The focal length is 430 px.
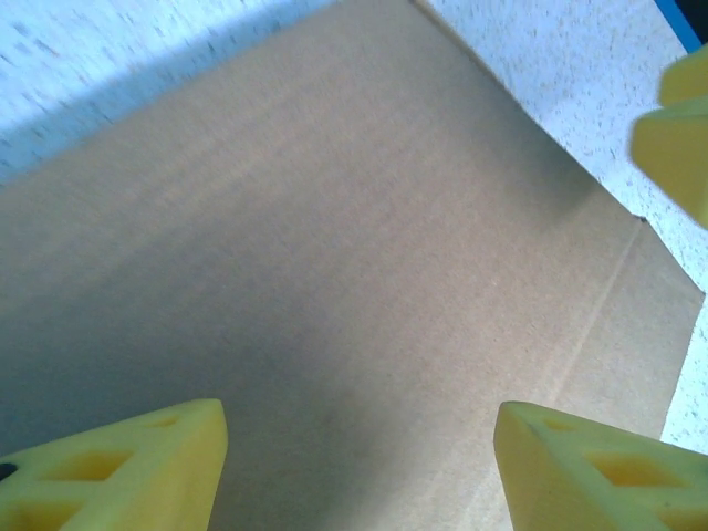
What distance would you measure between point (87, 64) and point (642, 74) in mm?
413

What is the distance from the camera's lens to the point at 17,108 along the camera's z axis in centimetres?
16.1

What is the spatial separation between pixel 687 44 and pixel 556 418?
516mm

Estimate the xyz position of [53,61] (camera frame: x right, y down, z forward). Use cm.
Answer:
(-12.1, -8.2, 17.1)

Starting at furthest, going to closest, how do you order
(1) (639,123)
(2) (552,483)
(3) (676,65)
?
1. (3) (676,65)
2. (1) (639,123)
3. (2) (552,483)

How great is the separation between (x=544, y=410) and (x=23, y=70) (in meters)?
0.212

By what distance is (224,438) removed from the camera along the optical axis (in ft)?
0.306

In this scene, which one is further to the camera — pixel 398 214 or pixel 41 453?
pixel 398 214

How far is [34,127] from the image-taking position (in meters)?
0.162

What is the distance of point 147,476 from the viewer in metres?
0.063

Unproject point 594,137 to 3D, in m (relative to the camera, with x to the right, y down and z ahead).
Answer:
(0.176, -0.093, 0.313)

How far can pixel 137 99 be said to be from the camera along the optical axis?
18.1 cm

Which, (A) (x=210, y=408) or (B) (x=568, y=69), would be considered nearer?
(A) (x=210, y=408)

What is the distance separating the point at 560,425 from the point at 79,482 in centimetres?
7.8

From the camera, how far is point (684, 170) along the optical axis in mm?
124

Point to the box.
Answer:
[332, 277]

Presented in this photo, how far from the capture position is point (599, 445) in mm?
70

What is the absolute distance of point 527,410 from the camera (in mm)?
82
